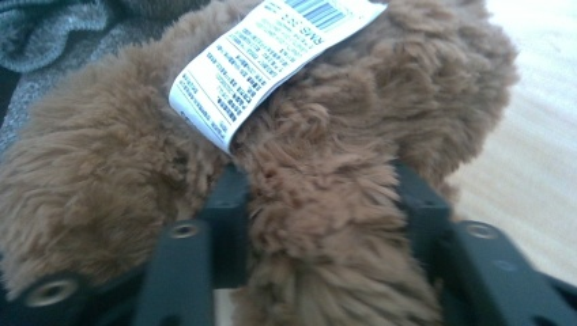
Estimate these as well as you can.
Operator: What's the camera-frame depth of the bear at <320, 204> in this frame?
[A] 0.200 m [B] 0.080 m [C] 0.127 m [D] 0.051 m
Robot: B
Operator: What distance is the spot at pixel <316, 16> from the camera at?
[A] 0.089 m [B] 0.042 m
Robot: A
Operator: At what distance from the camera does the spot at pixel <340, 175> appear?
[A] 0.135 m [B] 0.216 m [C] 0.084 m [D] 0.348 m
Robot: C
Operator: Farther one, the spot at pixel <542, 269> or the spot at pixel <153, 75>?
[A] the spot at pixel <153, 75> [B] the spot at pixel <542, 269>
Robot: B
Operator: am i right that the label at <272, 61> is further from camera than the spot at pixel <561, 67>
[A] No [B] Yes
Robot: A
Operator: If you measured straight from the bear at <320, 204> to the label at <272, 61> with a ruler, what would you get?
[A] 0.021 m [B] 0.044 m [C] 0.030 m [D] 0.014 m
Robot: B
